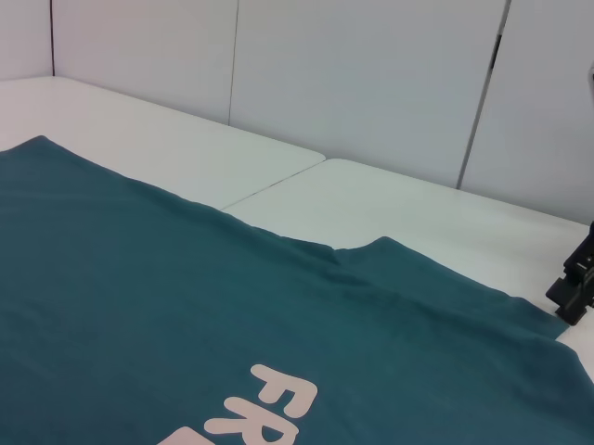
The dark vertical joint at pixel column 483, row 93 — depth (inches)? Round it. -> 29in
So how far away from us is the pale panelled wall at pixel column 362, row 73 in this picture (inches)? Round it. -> 32in
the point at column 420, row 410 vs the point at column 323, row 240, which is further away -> The point at column 323, row 240
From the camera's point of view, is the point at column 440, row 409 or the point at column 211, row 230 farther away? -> The point at column 211, row 230
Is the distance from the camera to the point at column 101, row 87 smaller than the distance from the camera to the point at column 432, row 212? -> No
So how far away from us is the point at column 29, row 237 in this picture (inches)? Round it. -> 20in
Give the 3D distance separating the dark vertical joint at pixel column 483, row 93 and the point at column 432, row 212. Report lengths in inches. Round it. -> 7in
